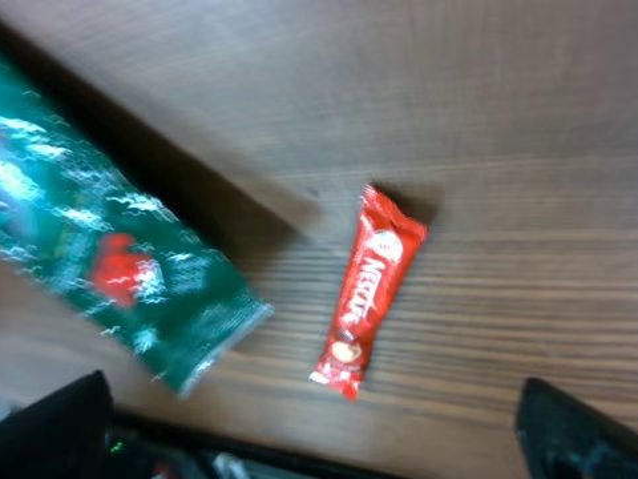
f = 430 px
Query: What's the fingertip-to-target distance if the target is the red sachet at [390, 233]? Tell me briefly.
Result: Around 4.6 in to the red sachet.
